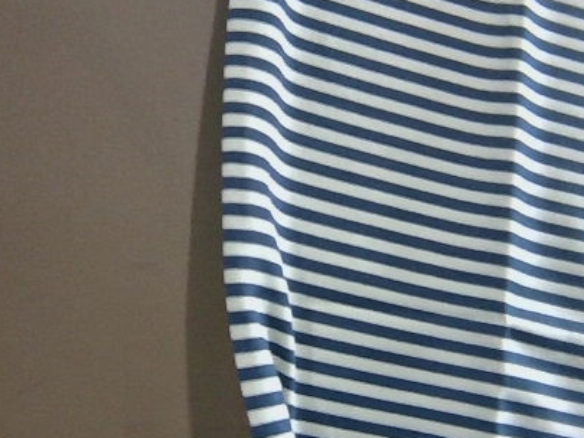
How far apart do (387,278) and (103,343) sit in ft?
0.251

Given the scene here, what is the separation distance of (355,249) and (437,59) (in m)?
0.060

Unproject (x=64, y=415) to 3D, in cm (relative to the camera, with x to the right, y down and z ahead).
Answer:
(-5.6, 4.8, 16.2)

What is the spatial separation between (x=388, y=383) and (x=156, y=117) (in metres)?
0.093

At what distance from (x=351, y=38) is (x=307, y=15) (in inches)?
0.54

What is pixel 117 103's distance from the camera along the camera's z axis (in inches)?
6.79

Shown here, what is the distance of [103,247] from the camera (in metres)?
0.168

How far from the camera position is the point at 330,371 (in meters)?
0.176

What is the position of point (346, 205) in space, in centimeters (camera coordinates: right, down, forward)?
(1.5, -0.4, 18.4)

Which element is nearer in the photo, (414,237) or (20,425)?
(20,425)

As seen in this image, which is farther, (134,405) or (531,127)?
(531,127)

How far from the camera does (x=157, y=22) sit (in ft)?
0.580

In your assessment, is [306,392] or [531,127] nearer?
[306,392]

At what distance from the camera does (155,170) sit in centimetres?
17.3

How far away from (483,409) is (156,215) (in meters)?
0.101

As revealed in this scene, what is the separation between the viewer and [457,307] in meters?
0.186

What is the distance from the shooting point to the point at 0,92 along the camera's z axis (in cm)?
16.7

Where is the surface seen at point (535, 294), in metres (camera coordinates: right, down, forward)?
(0.068, 0.021, 0.192)

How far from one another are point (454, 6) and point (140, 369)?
13.4 cm

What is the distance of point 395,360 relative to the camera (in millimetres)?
180

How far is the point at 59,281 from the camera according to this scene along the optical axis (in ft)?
0.541
